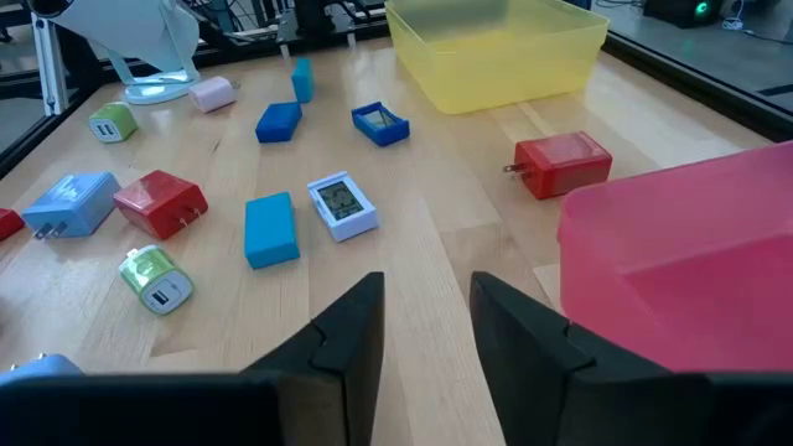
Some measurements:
Q: How far do I shift left or right to line up with the red plug adapter located at (563, 161) (meters)? Tell me briefly.
A: 0.111m to the right, more or less.
Q: how far ahead of the gripper tips is the digital display located at (337, 196) along its axis
Use meters. Tell me briefly.
A: 0.201m forward.
Q: Do I correct left or right to get aligned with the red block located at (161, 202)? Tell me briefly.
A: Looks like left.
Q: which way to nudge the arm for the digital display located at (337, 196), left or right
Answer in a sentence.
A: It's left for the digital display located at (337, 196).
Q: What is the depth gap between the gripper fingertips and the red block located at (161, 202), along the approach direction only (meters)? Tell me briefly.
A: 0.196m ahead.
